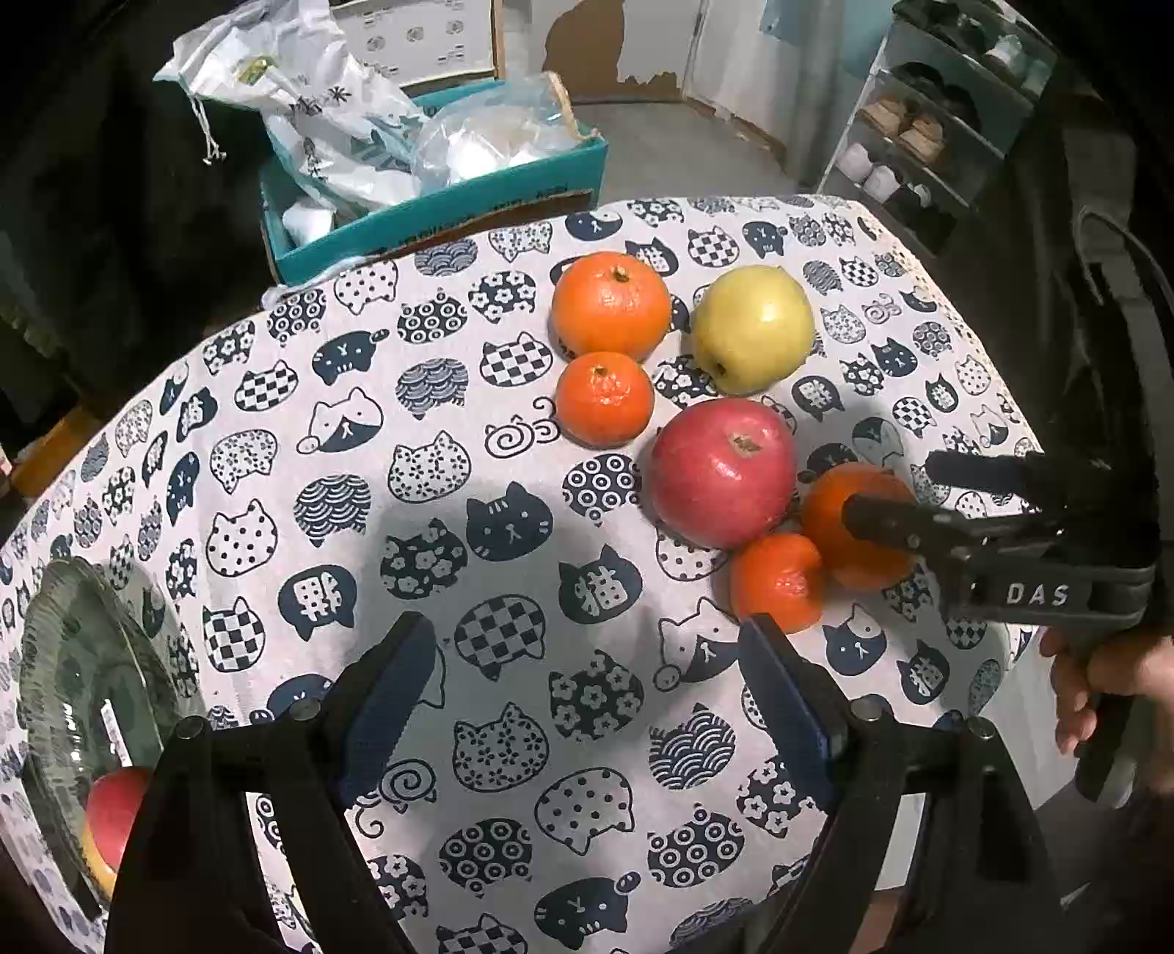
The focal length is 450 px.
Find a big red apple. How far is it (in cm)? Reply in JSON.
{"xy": [719, 481], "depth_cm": 17.2}
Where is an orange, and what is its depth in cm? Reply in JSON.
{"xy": [609, 303], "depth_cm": 20.6}
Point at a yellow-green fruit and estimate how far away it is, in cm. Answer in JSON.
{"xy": [752, 326], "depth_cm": 21.1}
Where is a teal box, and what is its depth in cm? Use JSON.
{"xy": [572, 173], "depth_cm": 37.6}
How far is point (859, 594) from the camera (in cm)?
20.6
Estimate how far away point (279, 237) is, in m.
0.31
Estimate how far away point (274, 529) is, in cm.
17.8
